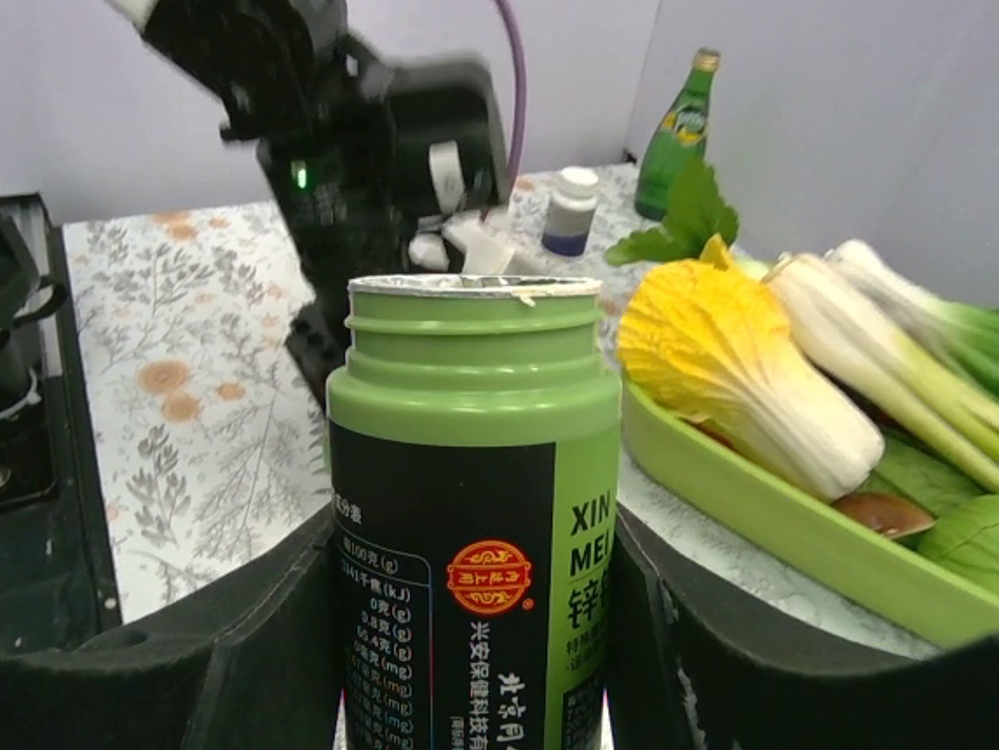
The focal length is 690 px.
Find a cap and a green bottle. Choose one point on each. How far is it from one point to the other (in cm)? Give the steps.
Cap: pixel (705, 60), depth ≈ 71.9 cm
Green bottle: pixel (682, 131), depth ≈ 76.0 cm
Difference in the image plane ≈ 6.0 cm
Depth difference = 76.0 - 71.9 = 4.1 cm
Straight-line distance = √(difference in the image plane² + depth difference²) = √(6.0² + 4.1²) = 7.3 cm
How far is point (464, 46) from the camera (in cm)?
78.1
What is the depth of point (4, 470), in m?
0.451
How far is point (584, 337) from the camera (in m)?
0.100
